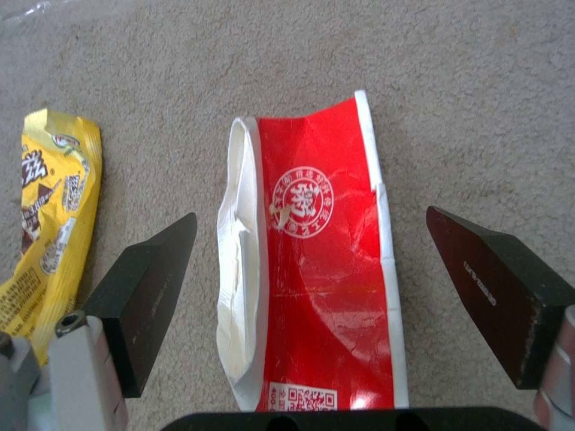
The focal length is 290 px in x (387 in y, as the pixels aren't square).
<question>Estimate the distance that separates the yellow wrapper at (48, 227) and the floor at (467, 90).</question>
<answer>Roughly 31 cm</answer>
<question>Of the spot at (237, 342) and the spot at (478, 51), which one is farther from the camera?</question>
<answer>The spot at (478, 51)</answer>
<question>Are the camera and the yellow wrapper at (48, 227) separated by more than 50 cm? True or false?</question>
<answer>False</answer>
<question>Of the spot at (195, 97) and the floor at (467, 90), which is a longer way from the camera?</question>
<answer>The spot at (195, 97)</answer>
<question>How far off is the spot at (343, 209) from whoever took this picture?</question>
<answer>Roughly 17 cm</answer>
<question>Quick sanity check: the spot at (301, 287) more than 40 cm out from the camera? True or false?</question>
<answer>False</answer>
